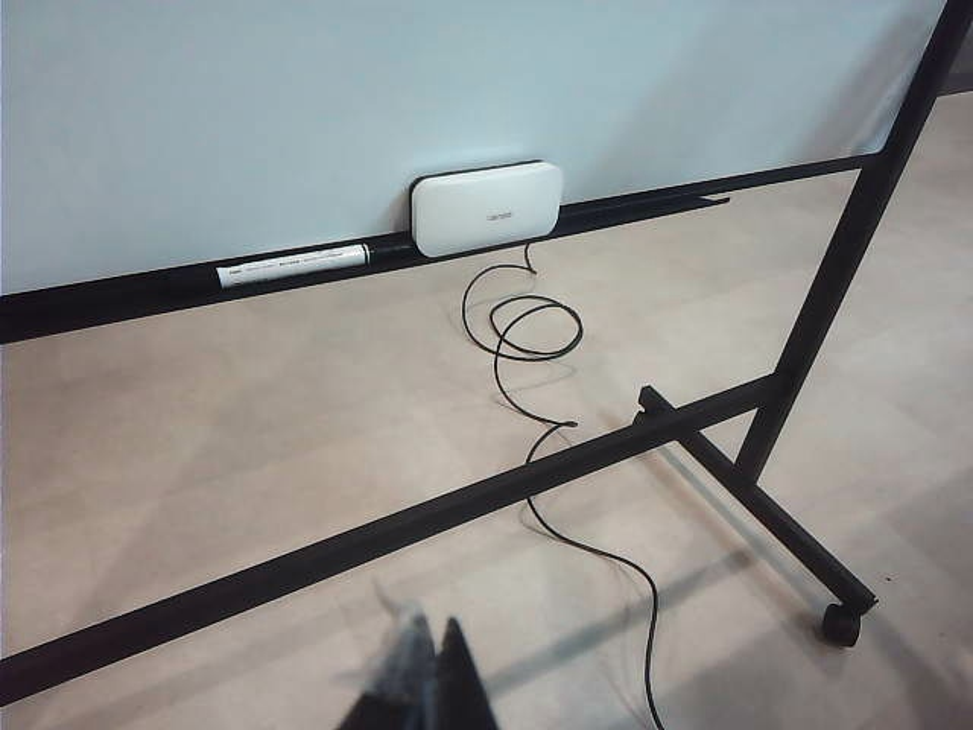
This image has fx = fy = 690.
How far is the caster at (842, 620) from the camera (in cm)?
109.4
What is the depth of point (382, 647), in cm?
100.0
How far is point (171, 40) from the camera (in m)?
0.393
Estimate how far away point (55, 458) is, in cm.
122.4
